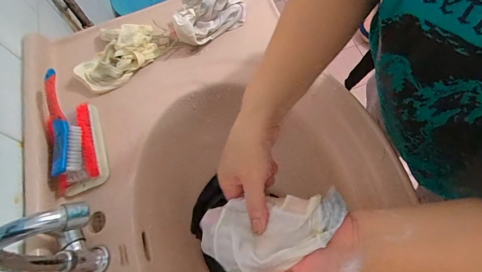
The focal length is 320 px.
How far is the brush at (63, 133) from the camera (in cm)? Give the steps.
Edge pixels: (52, 69), (59, 179)
Actual size parallel to the image plane ≈ 15.6 cm
Size in the image = sqrt((59 - 52)^2 + (179 - 69)^2) = 110 px
Distance from the camera = focal length * actual size / size in the image = 320 * 15.6 / 110 = 45.4 cm
